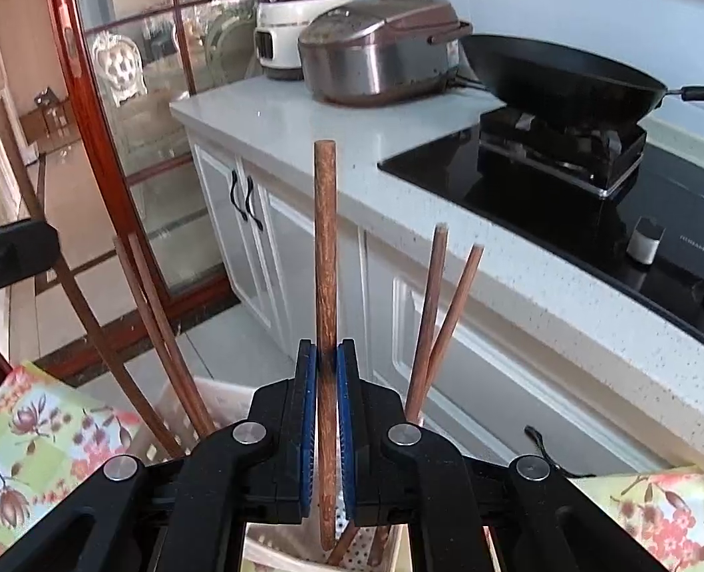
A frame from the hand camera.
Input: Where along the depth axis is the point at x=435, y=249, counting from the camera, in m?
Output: 0.149 metres
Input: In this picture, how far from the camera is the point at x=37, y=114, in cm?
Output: 375.0 centimetres
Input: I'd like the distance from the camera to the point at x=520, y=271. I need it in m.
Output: 0.355 metres
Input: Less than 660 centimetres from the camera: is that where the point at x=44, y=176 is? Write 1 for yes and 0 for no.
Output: 1
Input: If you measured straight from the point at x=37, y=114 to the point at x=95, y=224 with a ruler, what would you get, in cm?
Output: 342.4 centimetres
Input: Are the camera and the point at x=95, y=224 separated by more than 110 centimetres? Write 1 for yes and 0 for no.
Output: 1
